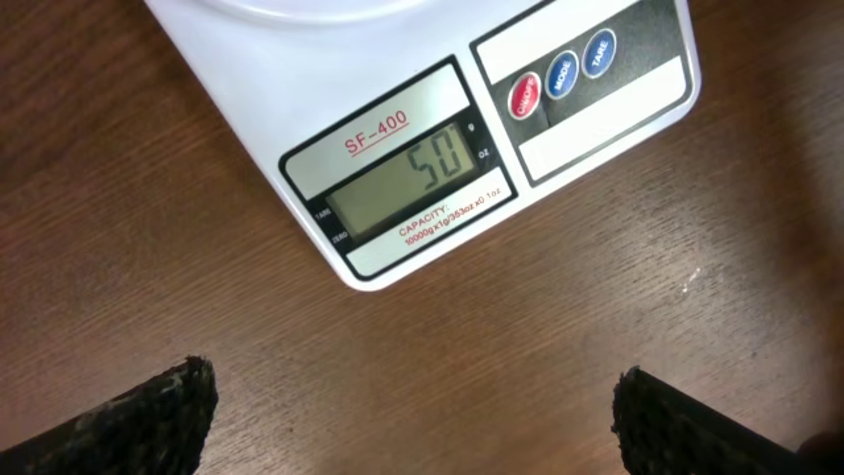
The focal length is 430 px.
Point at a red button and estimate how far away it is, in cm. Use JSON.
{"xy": [525, 91], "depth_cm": 14.7}
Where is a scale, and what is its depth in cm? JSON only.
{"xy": [420, 111], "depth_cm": 14.3}
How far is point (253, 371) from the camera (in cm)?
18.8
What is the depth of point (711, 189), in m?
0.186
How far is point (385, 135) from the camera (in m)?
0.144
